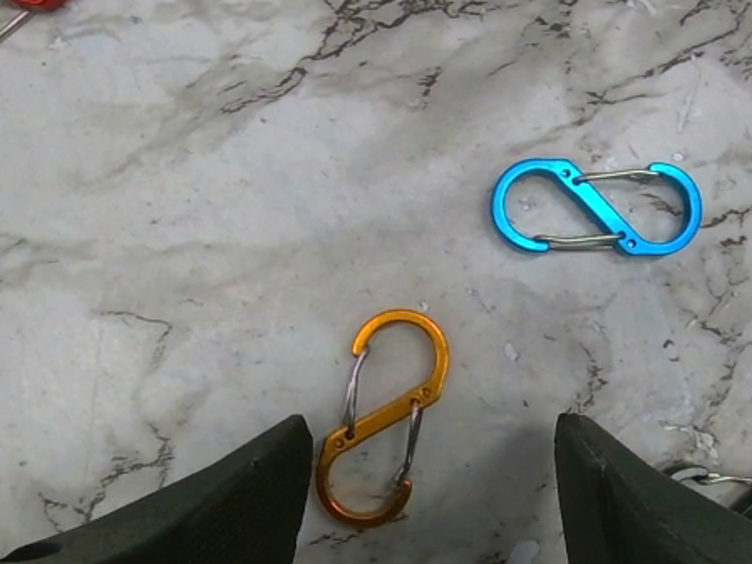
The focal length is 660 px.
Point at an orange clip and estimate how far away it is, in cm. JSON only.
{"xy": [419, 397], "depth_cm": 15.4}
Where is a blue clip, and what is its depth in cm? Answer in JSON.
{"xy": [576, 181], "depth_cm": 15.4}
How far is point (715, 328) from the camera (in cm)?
16.5
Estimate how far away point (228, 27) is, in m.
0.150
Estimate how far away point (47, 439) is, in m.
0.146
